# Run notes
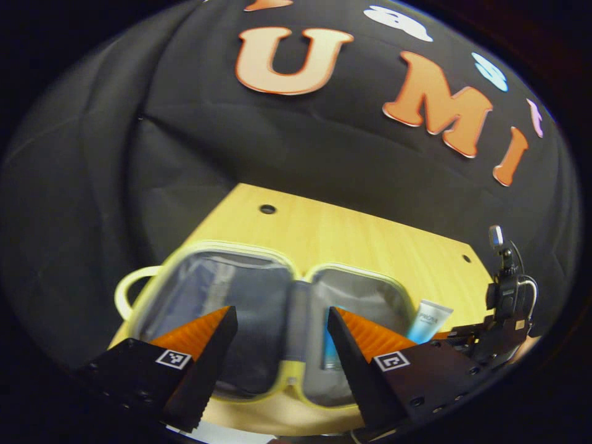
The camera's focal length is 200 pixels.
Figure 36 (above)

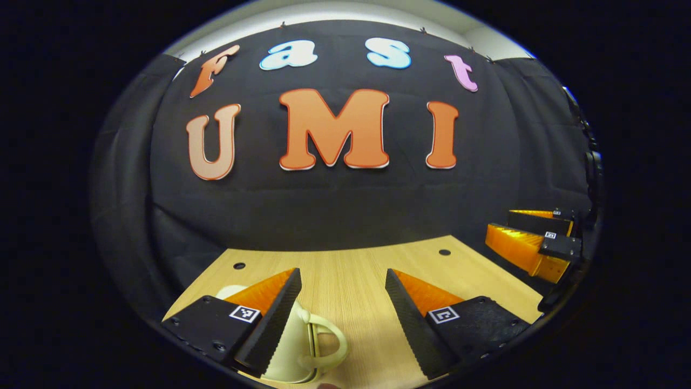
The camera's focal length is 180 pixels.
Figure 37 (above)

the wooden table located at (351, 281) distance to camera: 496 mm
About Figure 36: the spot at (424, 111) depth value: 406 mm
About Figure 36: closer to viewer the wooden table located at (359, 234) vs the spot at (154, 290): The spot at (154, 290)
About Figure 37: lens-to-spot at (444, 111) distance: 494 mm
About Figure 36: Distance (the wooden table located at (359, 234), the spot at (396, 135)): 385 mm
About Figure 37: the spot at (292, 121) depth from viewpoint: 497 mm
